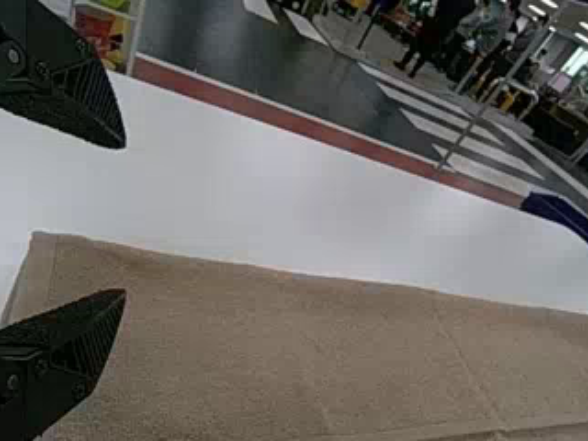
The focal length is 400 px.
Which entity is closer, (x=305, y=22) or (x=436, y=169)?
(x=436, y=169)

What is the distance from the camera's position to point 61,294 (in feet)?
0.891

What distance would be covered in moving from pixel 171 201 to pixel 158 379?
20.3cm

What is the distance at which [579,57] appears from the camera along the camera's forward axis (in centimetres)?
718.2

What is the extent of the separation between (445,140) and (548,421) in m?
4.953

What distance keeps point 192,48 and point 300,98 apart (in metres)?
1.076

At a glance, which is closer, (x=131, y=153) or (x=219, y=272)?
(x=219, y=272)

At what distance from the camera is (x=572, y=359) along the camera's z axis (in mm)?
516

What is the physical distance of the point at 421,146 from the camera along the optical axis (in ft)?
14.040

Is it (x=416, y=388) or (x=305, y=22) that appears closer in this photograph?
(x=416, y=388)

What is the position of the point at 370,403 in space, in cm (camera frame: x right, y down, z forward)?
(6.3, 15.2, 33.5)

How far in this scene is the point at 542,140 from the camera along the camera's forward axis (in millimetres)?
7846

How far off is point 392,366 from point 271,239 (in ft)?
0.585

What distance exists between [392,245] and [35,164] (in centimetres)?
44.0

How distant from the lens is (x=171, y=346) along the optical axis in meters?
0.287

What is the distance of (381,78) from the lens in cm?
635.4

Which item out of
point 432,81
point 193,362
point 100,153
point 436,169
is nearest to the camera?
point 193,362

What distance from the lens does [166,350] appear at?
282 millimetres

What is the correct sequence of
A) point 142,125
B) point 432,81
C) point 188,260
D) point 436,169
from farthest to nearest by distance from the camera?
point 432,81 > point 436,169 > point 142,125 > point 188,260

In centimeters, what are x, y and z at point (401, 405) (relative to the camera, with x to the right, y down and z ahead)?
(9.2, 15.9, 34.7)

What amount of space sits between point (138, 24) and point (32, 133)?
3.656 ft

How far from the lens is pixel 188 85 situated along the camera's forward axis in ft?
9.233

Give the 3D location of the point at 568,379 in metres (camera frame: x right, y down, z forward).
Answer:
(0.320, 0.186, 0.481)
